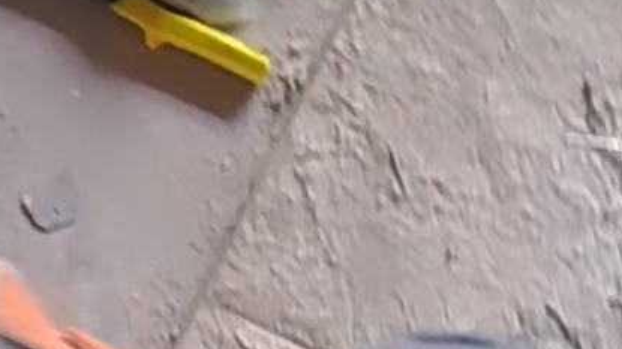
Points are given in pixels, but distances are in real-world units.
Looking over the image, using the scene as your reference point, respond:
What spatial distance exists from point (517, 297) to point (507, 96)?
0.120 meters

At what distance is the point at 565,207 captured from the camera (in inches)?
23.37

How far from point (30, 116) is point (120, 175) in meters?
0.068

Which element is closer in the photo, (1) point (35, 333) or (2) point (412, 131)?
(1) point (35, 333)

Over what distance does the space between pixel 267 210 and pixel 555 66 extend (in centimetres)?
19.0

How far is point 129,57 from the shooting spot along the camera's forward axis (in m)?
0.573

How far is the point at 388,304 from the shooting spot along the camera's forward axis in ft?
1.923

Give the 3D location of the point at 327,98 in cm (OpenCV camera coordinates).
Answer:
(0.9, -4.6, 57.7)

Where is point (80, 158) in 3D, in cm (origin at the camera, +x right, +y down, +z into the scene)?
(-14.4, -1.0, 58.0)

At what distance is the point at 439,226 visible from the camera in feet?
1.926

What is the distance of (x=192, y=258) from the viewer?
58.9 cm

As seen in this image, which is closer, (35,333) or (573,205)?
(35,333)

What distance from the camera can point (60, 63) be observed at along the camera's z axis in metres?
0.572

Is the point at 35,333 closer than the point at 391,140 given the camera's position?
Yes

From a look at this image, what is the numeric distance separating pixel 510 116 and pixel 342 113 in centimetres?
9.9

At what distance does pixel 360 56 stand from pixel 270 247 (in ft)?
0.417

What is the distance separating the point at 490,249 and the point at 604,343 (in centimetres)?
8.7

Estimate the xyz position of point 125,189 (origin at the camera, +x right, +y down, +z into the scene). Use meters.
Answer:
(-0.116, 0.010, 0.585)

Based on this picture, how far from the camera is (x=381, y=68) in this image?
578 mm

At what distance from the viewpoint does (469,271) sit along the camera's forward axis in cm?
58.9

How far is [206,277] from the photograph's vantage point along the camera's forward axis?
1.926ft
